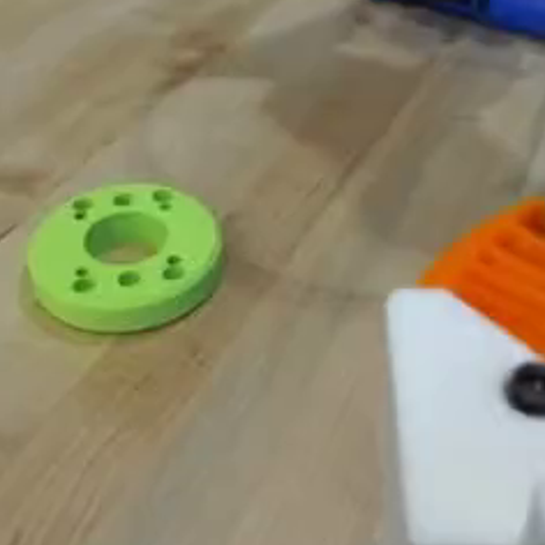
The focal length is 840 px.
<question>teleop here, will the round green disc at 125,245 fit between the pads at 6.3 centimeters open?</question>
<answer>no</answer>
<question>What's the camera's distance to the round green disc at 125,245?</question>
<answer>approximately 41.0 centimeters</answer>
